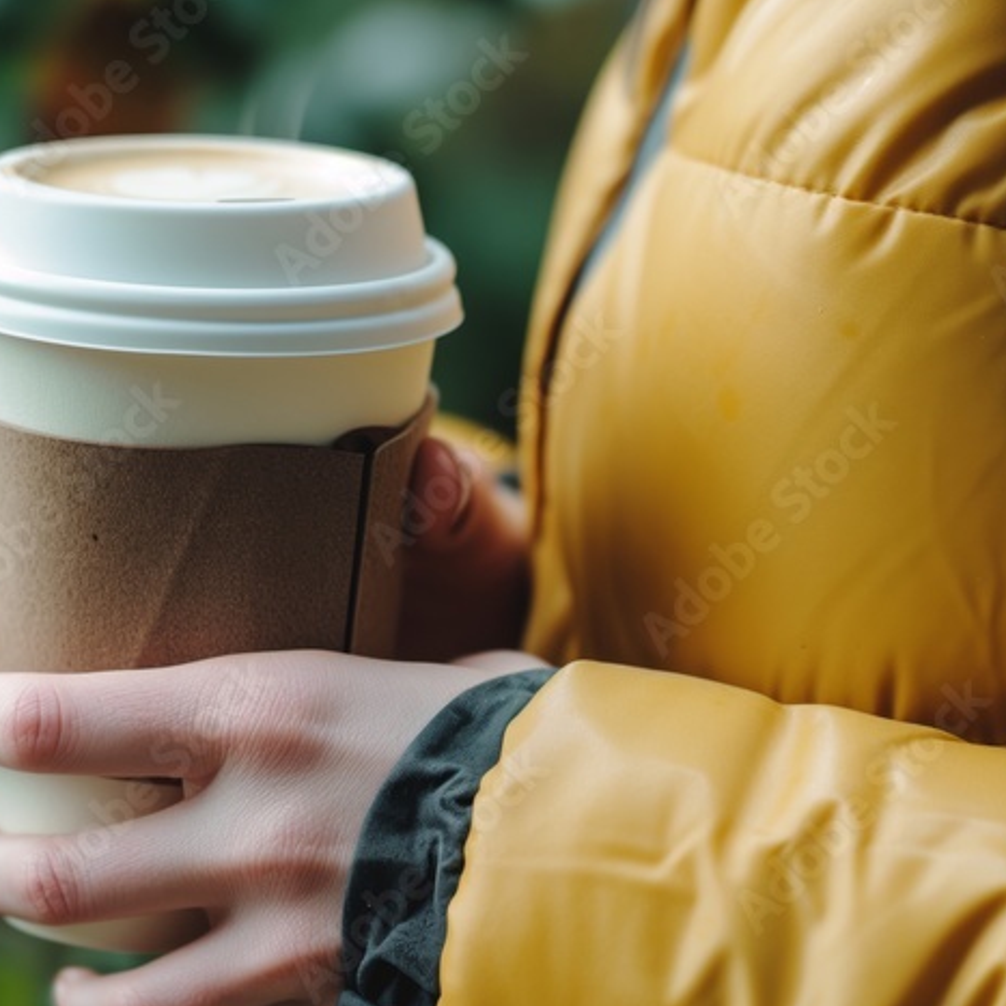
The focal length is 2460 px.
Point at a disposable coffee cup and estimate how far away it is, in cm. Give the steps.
Position in the image: (177, 421)
Endpoints: (54, 938), (248, 143)
Apparent span = √((248 − 54)² + (938 − 143)²) = 818 px
Physical span ≈ 14.4 cm
Distance = focal length × physical span / apparent span = 2460 × 14.4 / 818 = 43.3 cm
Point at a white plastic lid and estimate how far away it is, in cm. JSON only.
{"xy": [199, 248], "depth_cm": 42.1}
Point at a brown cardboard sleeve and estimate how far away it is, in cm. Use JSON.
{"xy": [173, 546], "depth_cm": 43.4}
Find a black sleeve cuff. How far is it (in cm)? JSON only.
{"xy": [412, 897], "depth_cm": 40.4}
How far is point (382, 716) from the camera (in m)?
0.42
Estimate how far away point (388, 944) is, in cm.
40.0
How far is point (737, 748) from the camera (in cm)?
39.1
